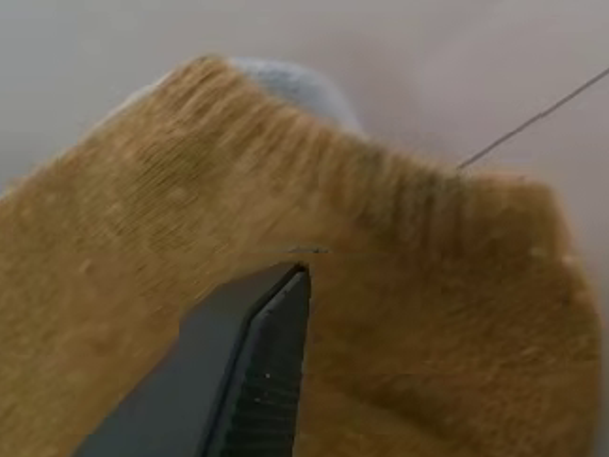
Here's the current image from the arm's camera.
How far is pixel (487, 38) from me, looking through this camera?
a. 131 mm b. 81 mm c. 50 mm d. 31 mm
a.
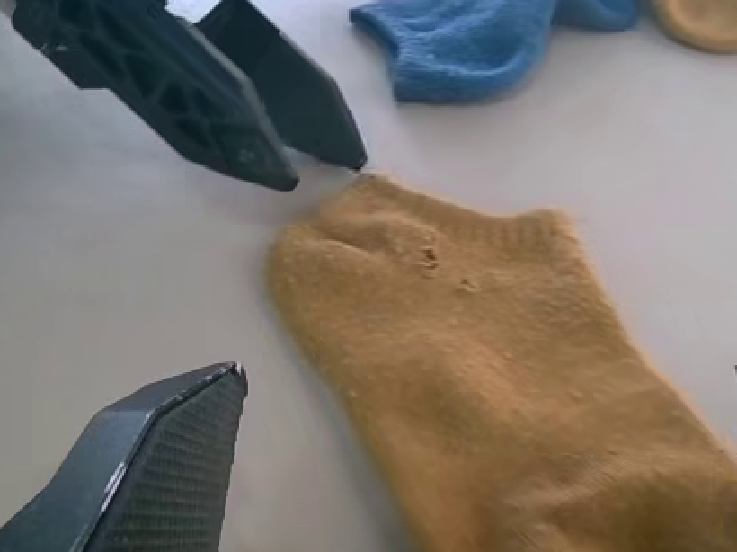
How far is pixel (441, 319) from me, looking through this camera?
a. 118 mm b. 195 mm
b.
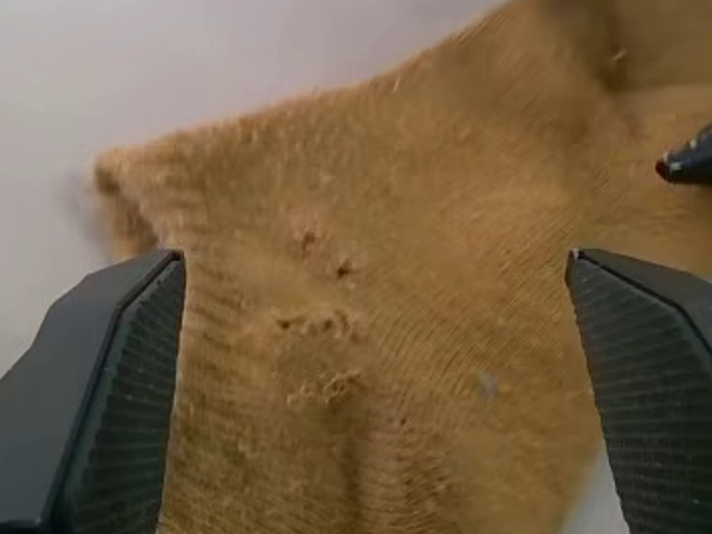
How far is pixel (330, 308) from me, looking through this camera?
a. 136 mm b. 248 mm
a.
